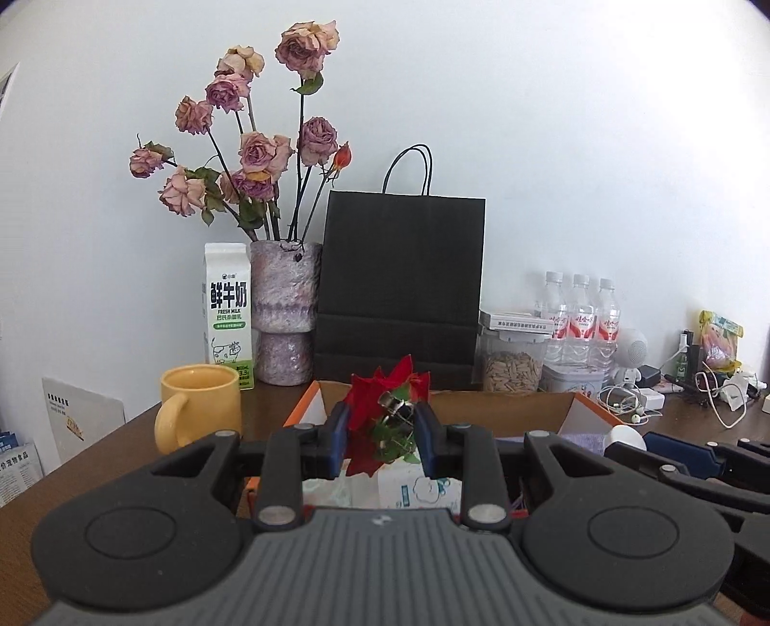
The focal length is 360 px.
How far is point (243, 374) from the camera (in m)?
0.543
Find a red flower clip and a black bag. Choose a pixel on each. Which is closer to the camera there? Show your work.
Red flower clip: at (385, 410), depth ≈ 14.6 cm
Black bag: at (404, 279), depth ≈ 55.4 cm
Depths: 14.6 < 55.4
Answer: red flower clip
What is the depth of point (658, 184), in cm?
60.2
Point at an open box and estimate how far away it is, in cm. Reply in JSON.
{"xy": [568, 410], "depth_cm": 40.8}
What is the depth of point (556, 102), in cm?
59.5
